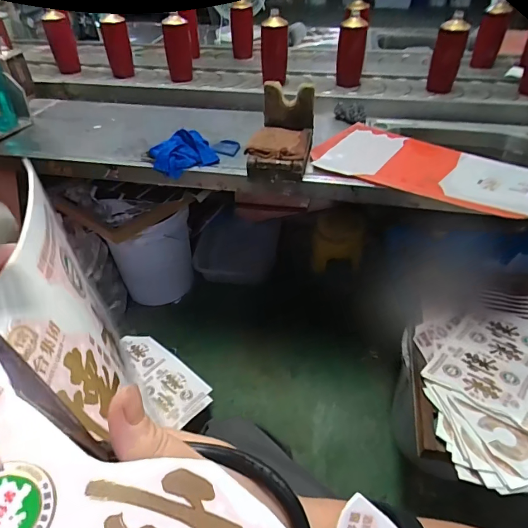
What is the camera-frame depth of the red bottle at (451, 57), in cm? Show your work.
Edges: (459, 10), (437, 93)
Real size parallel to the image plane ≈ 24.6 cm
Apparent size = √((459 - 437)² + (93 - 10)²) = 86 px
Focal length ≈ 410 px
Depth = focal length · real size / apparent size = 410 · 24.6 / 86 = 117.3 cm
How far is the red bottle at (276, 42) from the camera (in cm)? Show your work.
Edges: (274, 8), (274, 81)
Real size parallel to the image plane ≈ 22.1 cm
Apparent size = 81 - 8 = 73 px
Depth = focal length · real size / apparent size = 410 · 22.1 / 73 = 124.1 cm
